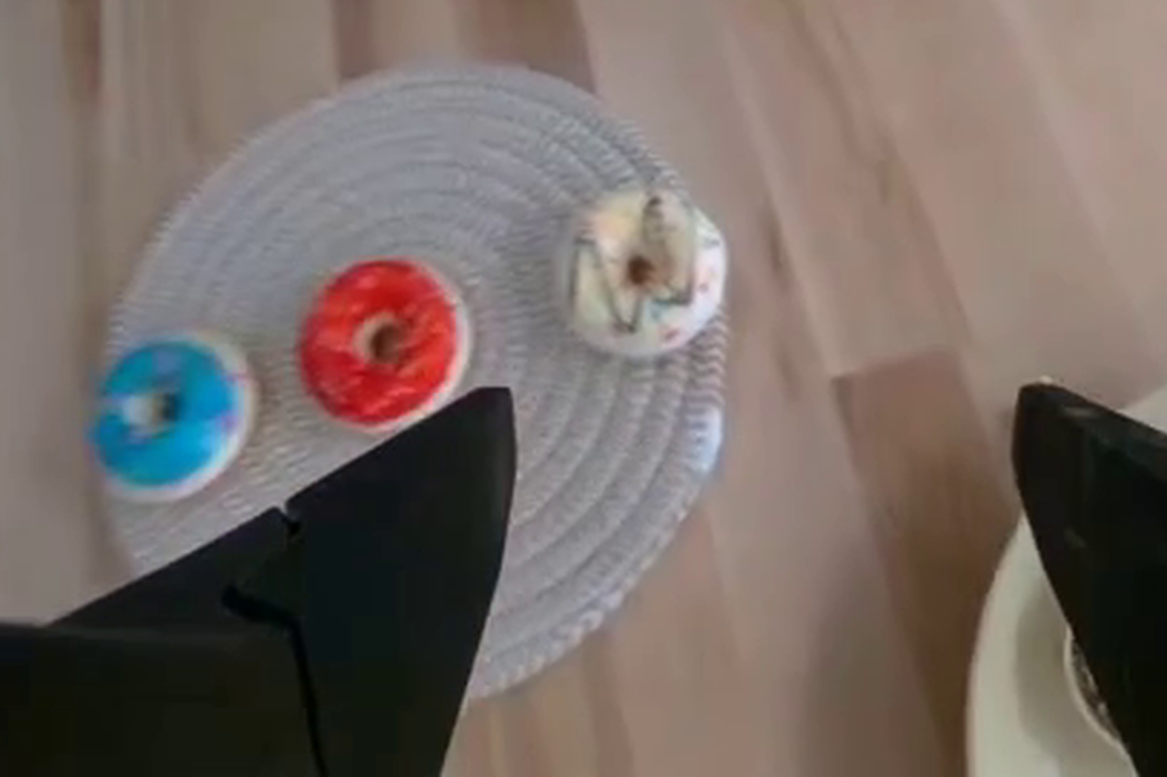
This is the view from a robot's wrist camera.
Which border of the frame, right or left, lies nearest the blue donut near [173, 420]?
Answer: left
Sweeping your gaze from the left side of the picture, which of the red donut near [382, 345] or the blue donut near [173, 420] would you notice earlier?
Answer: the blue donut
